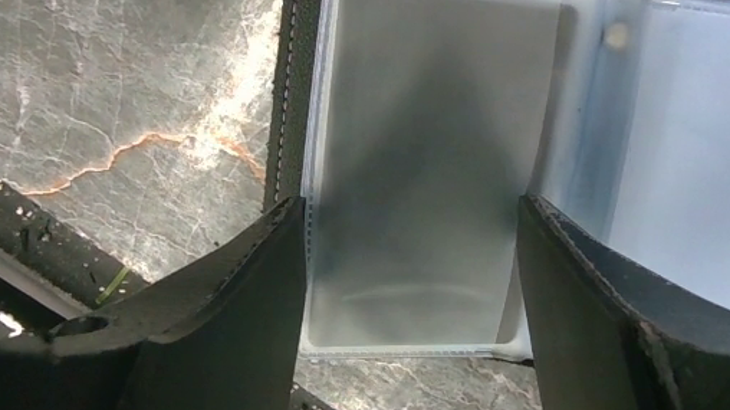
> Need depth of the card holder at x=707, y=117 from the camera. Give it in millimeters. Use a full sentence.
The distance between the lens and the card holder at x=707, y=117 is 142 millimetres.
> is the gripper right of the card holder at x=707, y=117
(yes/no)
No
